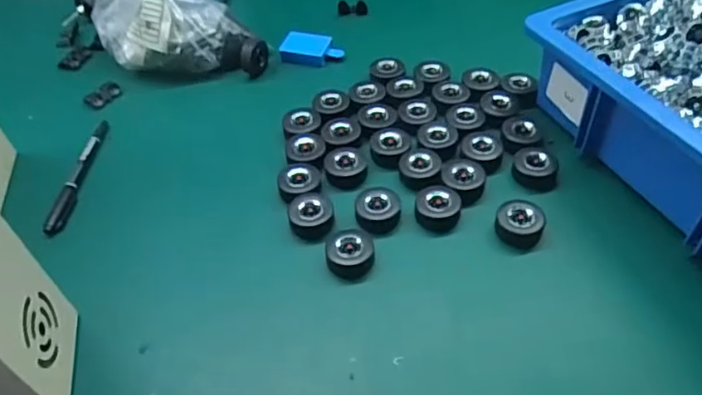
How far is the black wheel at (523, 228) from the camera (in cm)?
45.8
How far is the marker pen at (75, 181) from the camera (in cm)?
53.2
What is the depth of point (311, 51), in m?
0.629
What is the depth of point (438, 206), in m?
0.462
